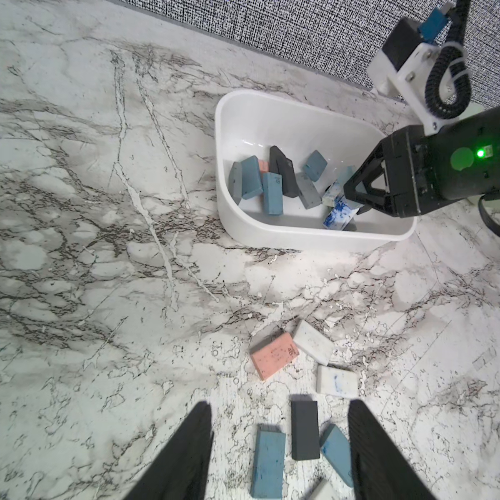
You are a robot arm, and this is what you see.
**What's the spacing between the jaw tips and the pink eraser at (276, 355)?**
17.5 cm

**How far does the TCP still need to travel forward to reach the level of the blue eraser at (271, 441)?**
8.3 cm

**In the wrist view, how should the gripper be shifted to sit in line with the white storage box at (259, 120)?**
left 1.8 cm, then up 7.1 cm

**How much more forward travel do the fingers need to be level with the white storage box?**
29.7 cm

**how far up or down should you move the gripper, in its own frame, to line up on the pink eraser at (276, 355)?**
down 11.2 cm

